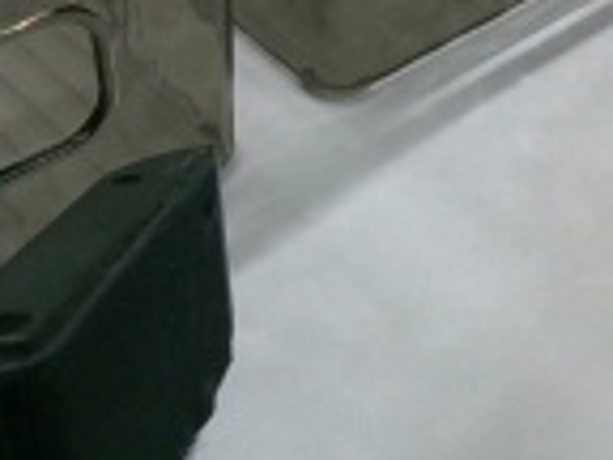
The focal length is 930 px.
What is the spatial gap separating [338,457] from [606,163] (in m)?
0.107

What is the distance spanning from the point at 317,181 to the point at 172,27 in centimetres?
5.7

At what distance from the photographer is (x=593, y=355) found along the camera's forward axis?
0.637ft

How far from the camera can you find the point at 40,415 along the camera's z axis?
0.229ft

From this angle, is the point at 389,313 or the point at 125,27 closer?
the point at 125,27

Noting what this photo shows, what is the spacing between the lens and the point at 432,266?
210mm

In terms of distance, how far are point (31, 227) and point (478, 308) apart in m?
0.092

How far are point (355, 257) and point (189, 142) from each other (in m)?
0.044

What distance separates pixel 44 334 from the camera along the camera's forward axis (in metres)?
0.071

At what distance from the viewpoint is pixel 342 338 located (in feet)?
0.648

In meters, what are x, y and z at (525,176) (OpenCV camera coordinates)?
(0.055, -0.013, 0.229)

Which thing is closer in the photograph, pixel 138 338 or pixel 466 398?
pixel 138 338

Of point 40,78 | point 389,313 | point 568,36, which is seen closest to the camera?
point 389,313

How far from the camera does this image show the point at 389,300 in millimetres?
204

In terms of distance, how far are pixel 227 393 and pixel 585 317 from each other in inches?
3.05

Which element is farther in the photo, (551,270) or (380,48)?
(380,48)

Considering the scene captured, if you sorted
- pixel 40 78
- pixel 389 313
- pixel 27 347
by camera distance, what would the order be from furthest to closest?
pixel 40 78 → pixel 389 313 → pixel 27 347

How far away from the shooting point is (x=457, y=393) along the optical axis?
7.42 inches

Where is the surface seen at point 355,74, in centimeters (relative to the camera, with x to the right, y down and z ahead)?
(1.3, -4.1, 24.1)

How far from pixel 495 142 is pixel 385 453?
93 millimetres

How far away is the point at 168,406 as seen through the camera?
0.295ft

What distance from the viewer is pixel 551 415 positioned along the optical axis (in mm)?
185

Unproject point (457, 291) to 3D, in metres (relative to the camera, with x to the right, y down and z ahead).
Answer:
(0.034, 0.014, 0.206)
